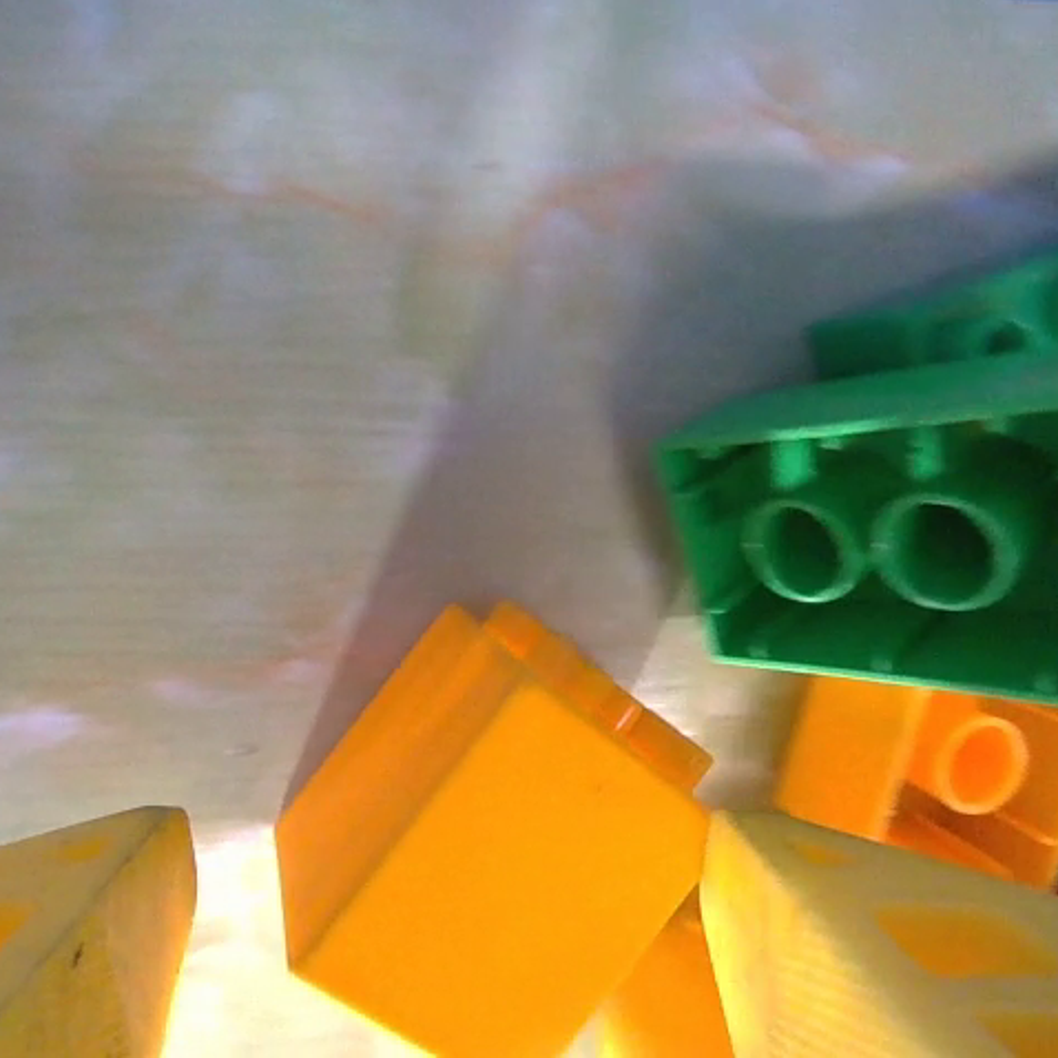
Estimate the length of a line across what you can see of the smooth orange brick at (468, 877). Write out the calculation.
True size ≈ 4.7 cm
Edge pixels: (362, 1013), (617, 689)
Size in pixels = sqrt((617 - 362)^2 + (1013 - 689)^2) = 412 px
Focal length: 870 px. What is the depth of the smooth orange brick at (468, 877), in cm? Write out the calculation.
Depth = focal length * true size / size in pixels = 870 * 4.7 / 412 = 9.9 cm
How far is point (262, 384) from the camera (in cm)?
10.6
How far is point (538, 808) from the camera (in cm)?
9.0
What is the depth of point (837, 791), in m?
0.115
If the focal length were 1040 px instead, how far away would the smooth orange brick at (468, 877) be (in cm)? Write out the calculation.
Depth = focal length * true size / size in pixels = 1040 * 4.7 / 412 = 11.9 cm
